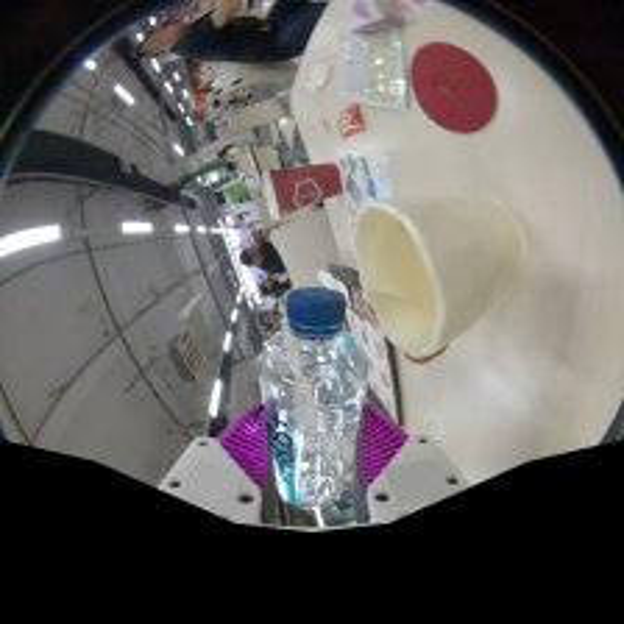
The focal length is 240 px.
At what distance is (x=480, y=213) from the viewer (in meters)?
0.102

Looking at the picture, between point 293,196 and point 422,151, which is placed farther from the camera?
point 293,196

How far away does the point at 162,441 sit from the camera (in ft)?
10.198

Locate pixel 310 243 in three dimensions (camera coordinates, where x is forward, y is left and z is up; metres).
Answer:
(0.795, 0.010, 0.224)

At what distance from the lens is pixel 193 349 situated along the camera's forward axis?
4.308 meters

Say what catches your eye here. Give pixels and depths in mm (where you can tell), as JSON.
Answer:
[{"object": "bottle", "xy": [316, 405]}, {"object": "pale desk", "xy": [544, 168]}, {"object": "cream cup", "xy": [413, 279], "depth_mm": 172}, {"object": "blue cap", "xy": [316, 313]}, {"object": "person", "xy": [266, 266], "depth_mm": 2742}, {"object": "ceiling", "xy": [98, 238]}]

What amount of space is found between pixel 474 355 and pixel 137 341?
4.639m

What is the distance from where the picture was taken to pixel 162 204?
539.1cm

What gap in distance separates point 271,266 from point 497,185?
273.0 centimetres

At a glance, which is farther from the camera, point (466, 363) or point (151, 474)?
point (151, 474)

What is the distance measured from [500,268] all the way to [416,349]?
0.069 meters

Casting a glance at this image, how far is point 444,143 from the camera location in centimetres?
14.3

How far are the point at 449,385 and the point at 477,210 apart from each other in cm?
25.1

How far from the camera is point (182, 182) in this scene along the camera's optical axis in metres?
5.323

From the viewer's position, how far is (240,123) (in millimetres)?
1266

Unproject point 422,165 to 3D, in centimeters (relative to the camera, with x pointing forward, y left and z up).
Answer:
(18.6, -10.4, 14.0)

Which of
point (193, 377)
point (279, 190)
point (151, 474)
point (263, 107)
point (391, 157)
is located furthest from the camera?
point (193, 377)

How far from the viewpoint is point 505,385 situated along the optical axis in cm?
16.8
